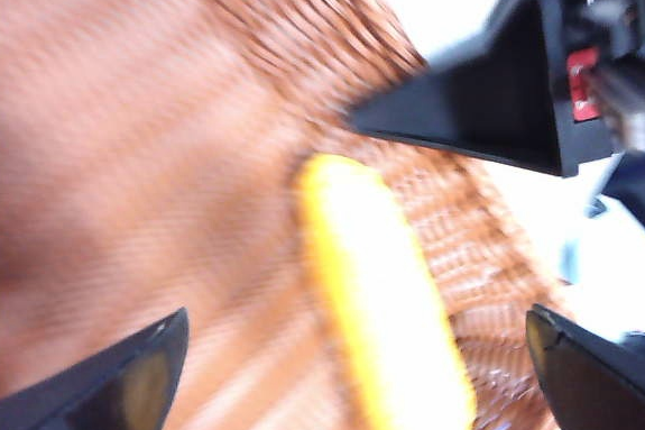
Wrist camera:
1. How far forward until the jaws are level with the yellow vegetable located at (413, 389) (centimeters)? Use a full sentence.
Depth-wise, along the approach, the yellow vegetable located at (413, 389) lies in front of the fingers by 8.1 cm.
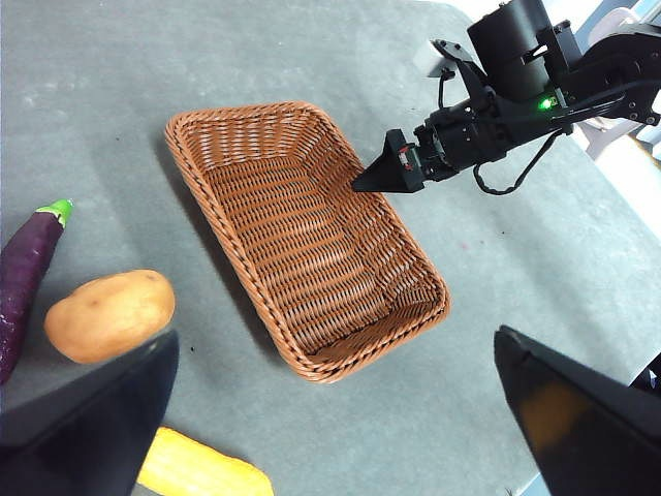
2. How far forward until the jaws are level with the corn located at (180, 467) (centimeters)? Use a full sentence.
Depth-wise, along the approach, the corn located at (180, 467) lies in front of the fingers by 12.9 cm.
